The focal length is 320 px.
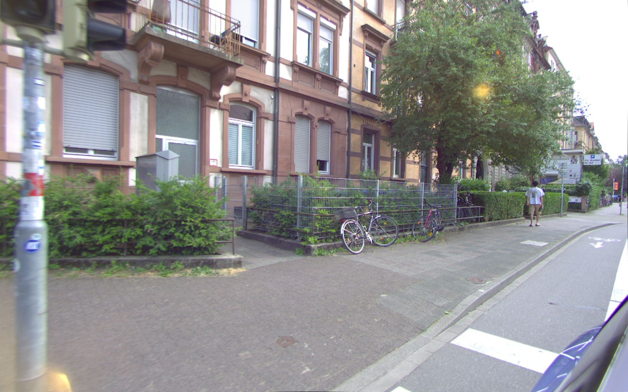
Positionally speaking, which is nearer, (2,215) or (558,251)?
(2,215)

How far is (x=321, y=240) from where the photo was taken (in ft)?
22.1

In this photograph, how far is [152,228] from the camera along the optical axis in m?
5.14

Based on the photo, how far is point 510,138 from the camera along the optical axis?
11364 millimetres

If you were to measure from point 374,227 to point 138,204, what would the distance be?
512 cm

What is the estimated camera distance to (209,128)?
944cm

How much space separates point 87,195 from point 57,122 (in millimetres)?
2854

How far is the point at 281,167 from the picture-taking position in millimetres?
11175

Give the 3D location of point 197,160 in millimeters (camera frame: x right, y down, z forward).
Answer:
(-3269, -896, 9480)

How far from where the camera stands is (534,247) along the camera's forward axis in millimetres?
7861

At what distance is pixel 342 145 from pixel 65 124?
9205 millimetres

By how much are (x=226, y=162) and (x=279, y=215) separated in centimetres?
354

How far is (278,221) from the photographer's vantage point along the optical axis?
7539mm

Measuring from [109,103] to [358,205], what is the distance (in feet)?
21.1

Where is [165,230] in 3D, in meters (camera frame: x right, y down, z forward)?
(-2.30, 0.58, 5.17)

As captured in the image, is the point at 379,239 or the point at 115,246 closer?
the point at 115,246

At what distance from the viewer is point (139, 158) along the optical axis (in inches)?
294

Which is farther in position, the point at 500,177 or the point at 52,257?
the point at 500,177

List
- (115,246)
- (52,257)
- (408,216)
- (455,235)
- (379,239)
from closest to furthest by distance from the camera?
(52,257) → (115,246) → (379,239) → (408,216) → (455,235)

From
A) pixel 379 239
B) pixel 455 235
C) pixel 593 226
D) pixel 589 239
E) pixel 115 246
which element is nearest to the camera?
pixel 115 246

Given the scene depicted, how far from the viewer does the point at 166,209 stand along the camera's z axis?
208 inches

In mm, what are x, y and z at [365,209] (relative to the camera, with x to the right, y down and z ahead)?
(1263, 373, 7373)

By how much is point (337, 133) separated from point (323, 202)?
264 inches
